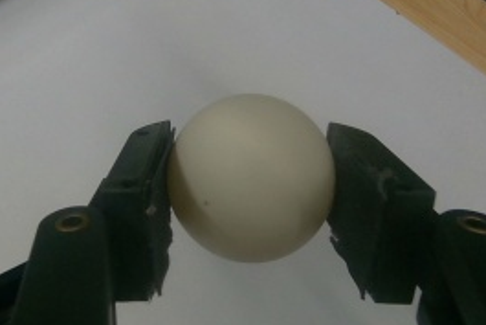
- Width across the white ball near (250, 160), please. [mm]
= 38
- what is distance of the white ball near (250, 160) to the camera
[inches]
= 3
